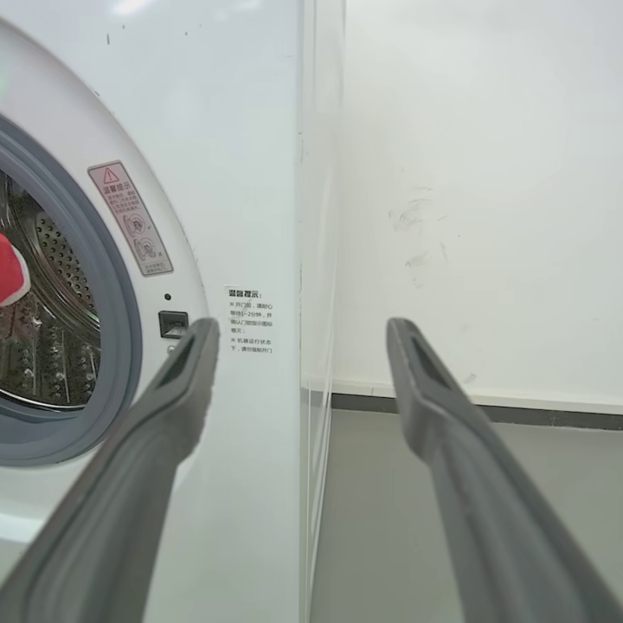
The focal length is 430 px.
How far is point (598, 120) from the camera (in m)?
0.73
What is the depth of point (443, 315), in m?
0.91
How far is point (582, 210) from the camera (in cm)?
78.6
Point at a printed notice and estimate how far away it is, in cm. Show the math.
Position in the image: (250, 308)
Opposite edges: (250, 289), (253, 353)
Apparent size = sqrt((253 - 250)^2 + (353 - 289)^2) = 64 px
Real size: about 4.7 cm
Distance = focal length * real size / apparent size = 430 * 4.7 / 64 = 31.6 cm
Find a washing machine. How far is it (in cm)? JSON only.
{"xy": [119, 122], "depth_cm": 25.8}
